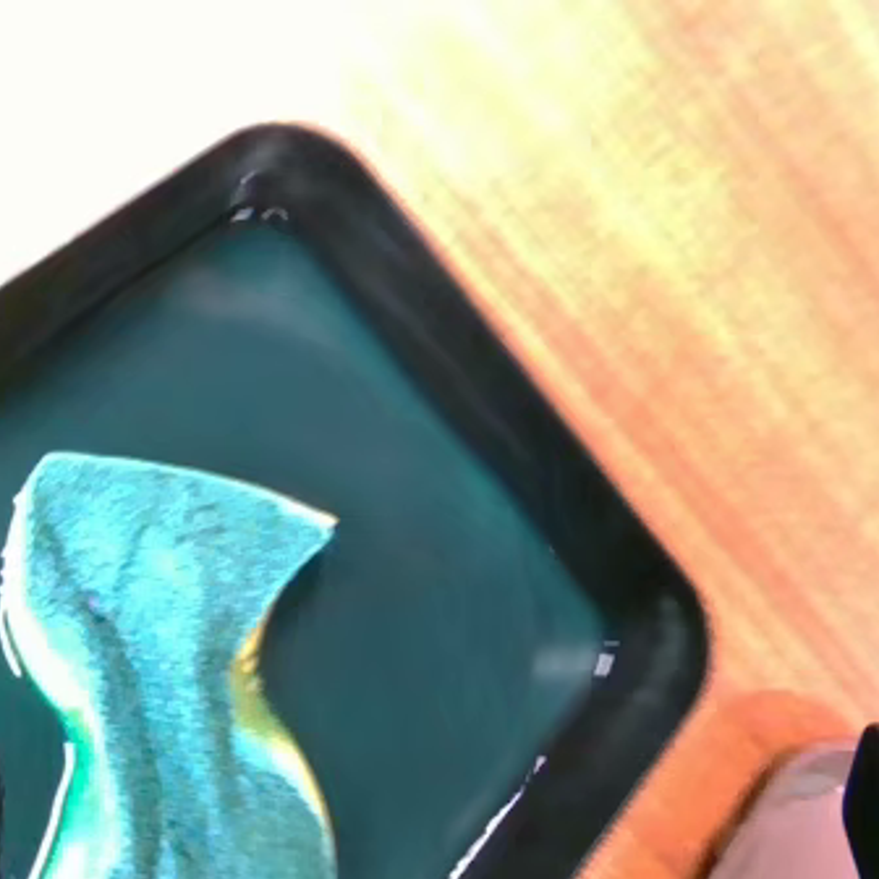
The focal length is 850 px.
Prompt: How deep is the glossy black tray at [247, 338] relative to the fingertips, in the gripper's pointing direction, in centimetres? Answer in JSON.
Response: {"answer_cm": 15.2}

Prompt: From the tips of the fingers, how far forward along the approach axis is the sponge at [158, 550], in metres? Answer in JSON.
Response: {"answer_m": 0.084}

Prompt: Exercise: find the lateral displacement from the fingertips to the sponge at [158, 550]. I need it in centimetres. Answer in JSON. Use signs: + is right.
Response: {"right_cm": -5.6}

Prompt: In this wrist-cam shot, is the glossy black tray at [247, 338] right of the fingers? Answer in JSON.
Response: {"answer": false}

